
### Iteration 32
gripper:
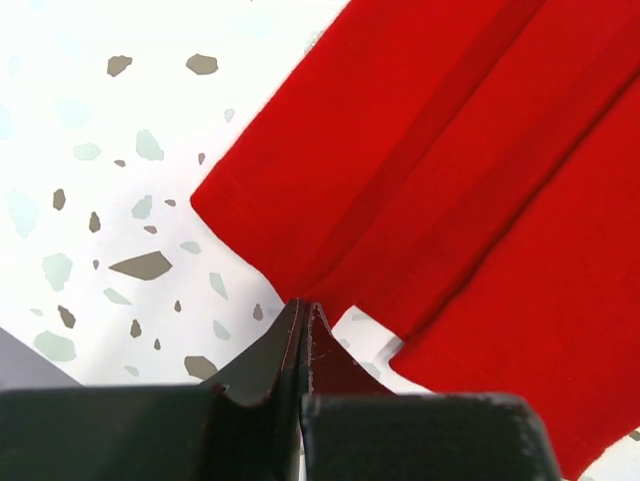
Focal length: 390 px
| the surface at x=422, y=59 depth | 6.0 in. |
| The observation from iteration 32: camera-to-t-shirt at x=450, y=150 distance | 6.3 in. |
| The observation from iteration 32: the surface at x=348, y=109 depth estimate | 6.4 in. |

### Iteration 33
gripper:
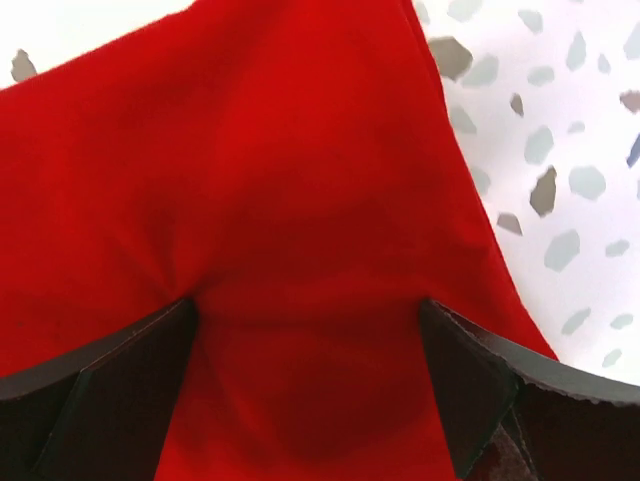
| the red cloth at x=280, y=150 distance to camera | 5.4 in. |
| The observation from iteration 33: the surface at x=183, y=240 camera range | 5.6 in. |
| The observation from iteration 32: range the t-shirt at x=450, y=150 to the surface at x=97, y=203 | 6.5 in. |
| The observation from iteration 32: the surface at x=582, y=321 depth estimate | 6.7 in. |
